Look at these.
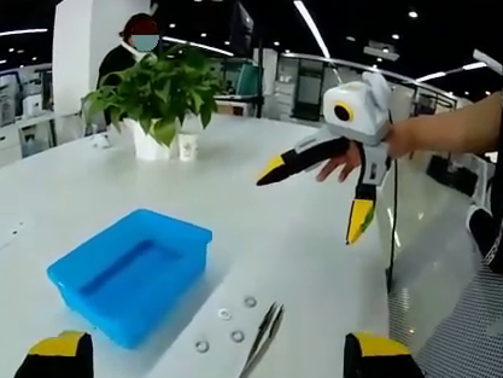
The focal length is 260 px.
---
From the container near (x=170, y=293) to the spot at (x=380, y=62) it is six thousand two hundred twenty-five millimetres.
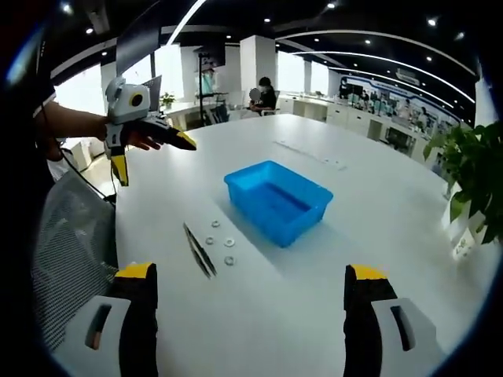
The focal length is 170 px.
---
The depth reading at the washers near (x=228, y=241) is two hundred forty-eight millimetres.
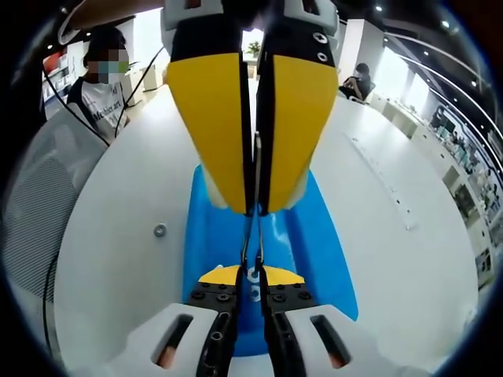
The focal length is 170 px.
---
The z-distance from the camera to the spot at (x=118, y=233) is one hundred fifty-one millimetres.
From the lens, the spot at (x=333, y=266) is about one hundred nineteen millimetres away.
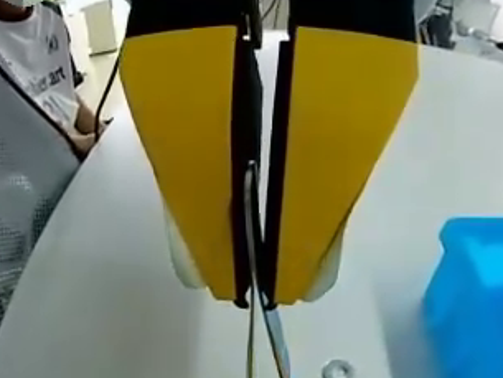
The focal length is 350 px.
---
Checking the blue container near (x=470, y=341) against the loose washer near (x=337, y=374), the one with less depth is the blue container.
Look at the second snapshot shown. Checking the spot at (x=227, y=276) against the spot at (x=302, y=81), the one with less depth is the spot at (x=227, y=276).
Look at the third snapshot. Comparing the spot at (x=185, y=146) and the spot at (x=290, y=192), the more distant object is the spot at (x=185, y=146).
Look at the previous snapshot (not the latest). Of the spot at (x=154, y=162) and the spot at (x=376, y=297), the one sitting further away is the spot at (x=154, y=162).
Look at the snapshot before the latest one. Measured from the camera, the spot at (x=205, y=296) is sixty-eight millimetres away.
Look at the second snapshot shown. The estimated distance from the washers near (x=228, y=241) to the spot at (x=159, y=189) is two hundred forty-three millimetres.
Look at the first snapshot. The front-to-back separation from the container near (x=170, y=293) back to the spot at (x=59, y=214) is one hundred forty-four millimetres.
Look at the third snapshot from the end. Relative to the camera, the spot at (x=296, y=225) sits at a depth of two hundred eighteen millimetres.
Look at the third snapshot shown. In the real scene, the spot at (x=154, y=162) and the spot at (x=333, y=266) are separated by two hundred seventy-nine millimetres, point to point.
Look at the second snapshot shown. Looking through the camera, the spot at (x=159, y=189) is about three hundred sixty-nine millimetres away.
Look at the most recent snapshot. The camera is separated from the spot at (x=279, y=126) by fifty-six millimetres.
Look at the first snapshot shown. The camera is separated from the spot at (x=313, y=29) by four thousand two hundred ninety-one millimetres.
